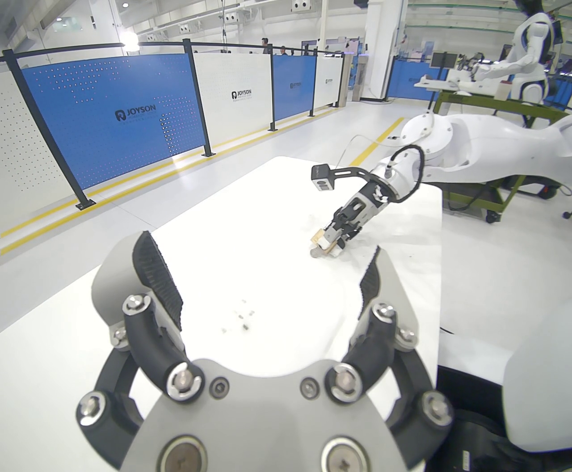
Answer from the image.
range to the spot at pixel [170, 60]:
76.0 inches
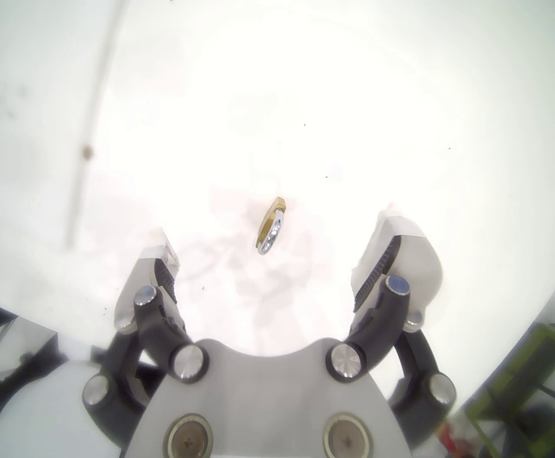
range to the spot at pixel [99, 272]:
8.9 inches
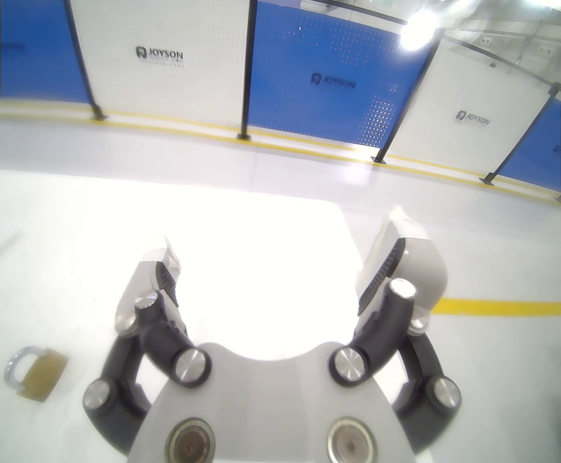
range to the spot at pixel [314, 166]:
75.9 inches
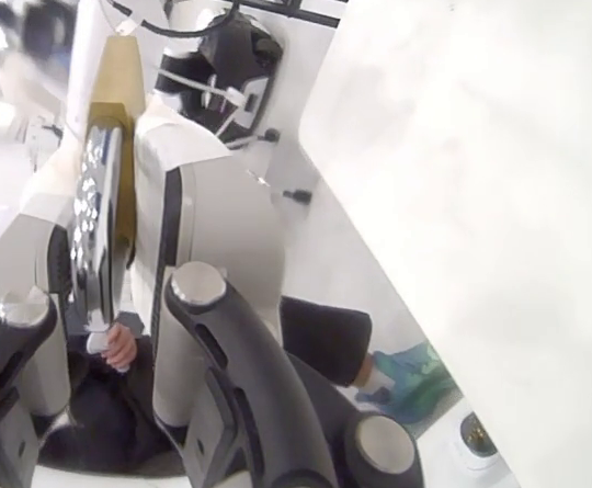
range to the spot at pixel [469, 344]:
14.0 inches
